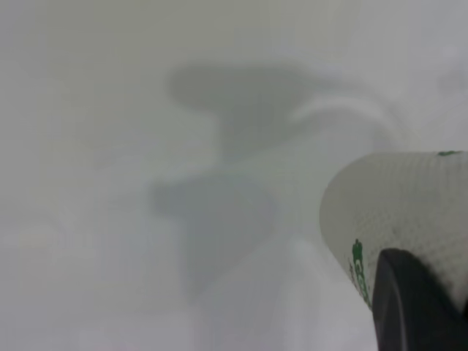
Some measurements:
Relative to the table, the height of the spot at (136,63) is 0 millimeters.
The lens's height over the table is 338 millimeters.
